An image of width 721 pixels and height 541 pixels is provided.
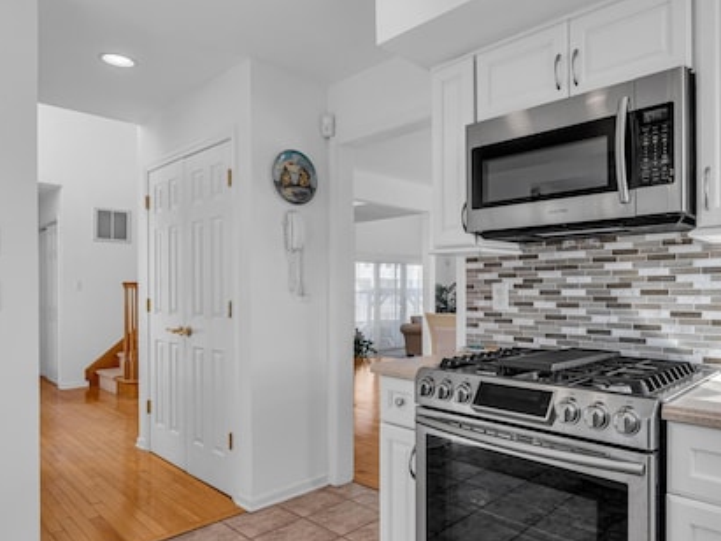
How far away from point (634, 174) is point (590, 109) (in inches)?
10.7

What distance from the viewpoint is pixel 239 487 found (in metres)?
3.09

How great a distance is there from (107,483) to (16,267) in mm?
1796

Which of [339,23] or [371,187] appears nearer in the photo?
[339,23]

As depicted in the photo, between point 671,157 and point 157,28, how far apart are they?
2.46 meters

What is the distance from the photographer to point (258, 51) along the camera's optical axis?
3.02 metres

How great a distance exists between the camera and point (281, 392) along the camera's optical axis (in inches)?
124

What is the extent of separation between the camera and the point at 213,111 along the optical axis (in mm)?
3425

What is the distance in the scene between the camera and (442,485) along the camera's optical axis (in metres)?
1.77

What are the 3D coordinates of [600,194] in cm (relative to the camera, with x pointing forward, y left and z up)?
(167, -79, 25)

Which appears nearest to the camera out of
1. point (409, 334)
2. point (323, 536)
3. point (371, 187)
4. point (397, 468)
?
point (397, 468)

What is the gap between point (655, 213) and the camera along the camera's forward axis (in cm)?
153

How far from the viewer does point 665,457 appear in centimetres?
128

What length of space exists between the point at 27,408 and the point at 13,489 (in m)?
0.32

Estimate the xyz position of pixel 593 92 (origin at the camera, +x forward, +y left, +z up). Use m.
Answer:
(1.70, -0.77, 0.59)

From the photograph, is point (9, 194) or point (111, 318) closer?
point (9, 194)

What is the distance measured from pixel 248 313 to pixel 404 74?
1.60m

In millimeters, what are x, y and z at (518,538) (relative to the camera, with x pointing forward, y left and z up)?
(1535, -478, -806)

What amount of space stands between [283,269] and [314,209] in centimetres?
44

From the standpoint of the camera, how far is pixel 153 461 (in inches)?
153

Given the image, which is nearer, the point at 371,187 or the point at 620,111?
the point at 620,111

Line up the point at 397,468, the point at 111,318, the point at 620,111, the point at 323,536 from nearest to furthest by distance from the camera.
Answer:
the point at 620,111, the point at 397,468, the point at 323,536, the point at 111,318

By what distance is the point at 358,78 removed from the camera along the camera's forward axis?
3267mm
